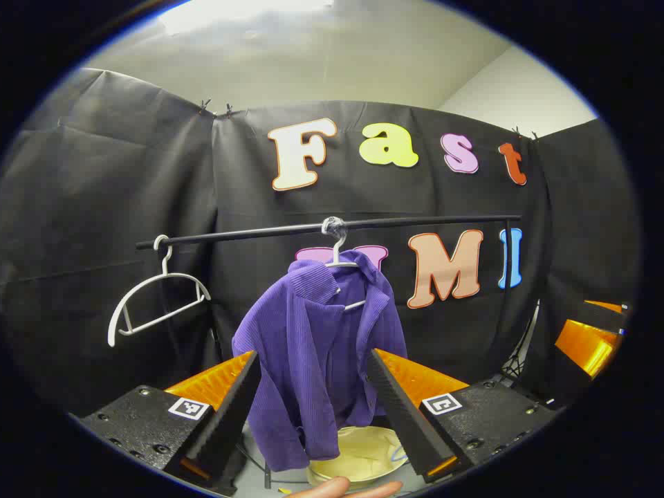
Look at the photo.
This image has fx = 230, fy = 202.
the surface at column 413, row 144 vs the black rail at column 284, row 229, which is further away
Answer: Looks like the surface at column 413, row 144.
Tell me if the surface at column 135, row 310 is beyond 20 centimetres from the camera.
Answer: Yes.
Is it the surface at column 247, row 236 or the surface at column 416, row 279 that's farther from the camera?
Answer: The surface at column 416, row 279 is further away.
